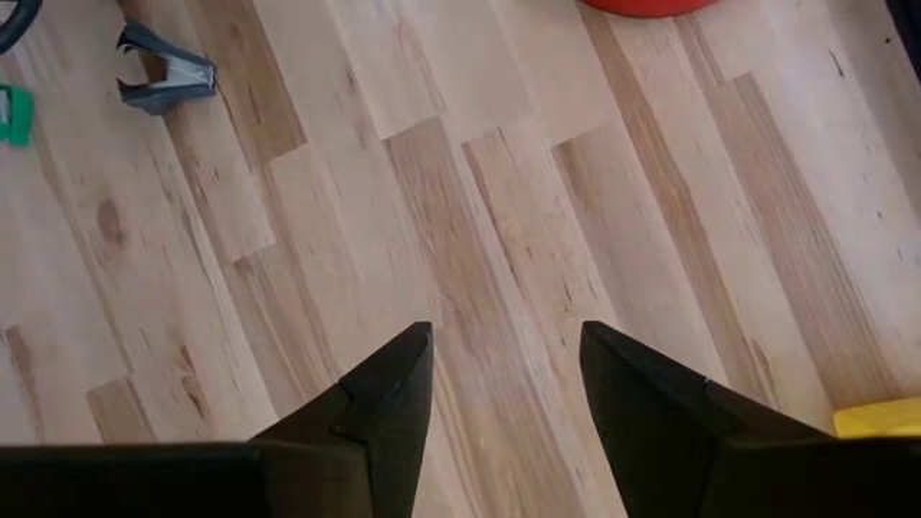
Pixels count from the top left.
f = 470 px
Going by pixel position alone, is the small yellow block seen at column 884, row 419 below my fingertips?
Yes.

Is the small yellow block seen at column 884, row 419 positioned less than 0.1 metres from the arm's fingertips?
No.

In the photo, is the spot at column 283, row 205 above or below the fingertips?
Above.

